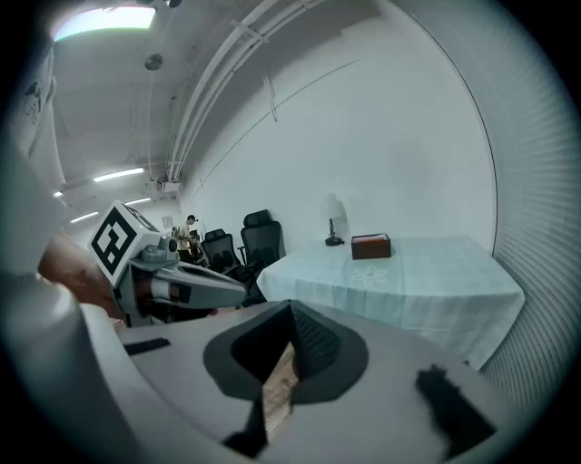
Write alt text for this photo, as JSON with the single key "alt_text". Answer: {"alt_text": "Fisheye view past a gripper toward a table with a pale cloth, a small lamp and a box, with black office chairs beside it in a white room."}
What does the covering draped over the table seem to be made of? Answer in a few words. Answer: Fabric, by the look of it
Please tell me whether the box near (371, 246) or the spot at (387, 287) is farther from the camera. Answer: box near (371, 246)
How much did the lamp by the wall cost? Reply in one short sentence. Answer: The photo doesn't show what the lamp cost, so I can't tell.
